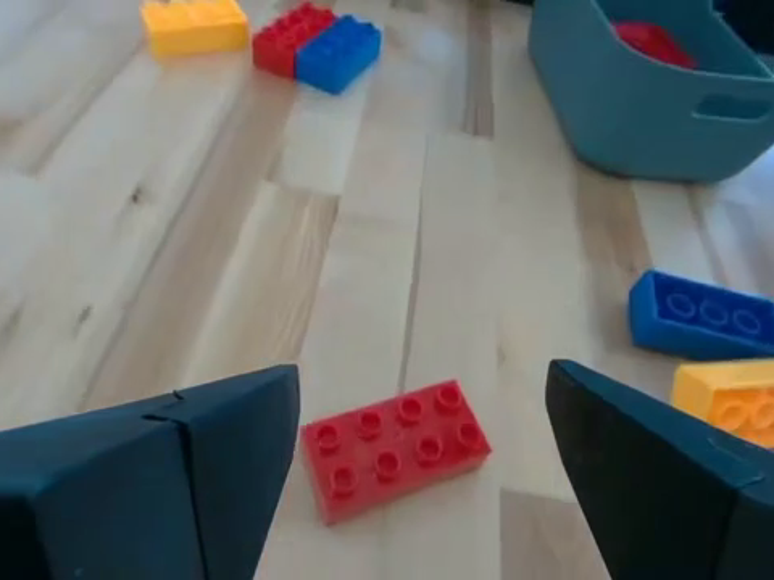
> how far do my fingers have to go to hit the red block at (x=400, y=443), each way
Report lengths in cm. Write numbers in words.
Left zero centimetres, down six centimetres, forward six centimetres
> how far ahead of the gripper tips is the blue block at (x=699, y=321) along its axis
Report lengths in cm. Write numbers in words.
Thirteen centimetres
> Along the gripper's pointing direction, would the yellow block at (x=194, y=26) lie beyond a 12 centimetres advance? Return a boolean.
True
> What lateral offset separates the blue block at (x=699, y=321) from the gripper's fingertips (cm)? Write numbers in words.
Right fourteen centimetres
> quick check: the yellow block at (x=194, y=26) left or right of the tool tip
Left
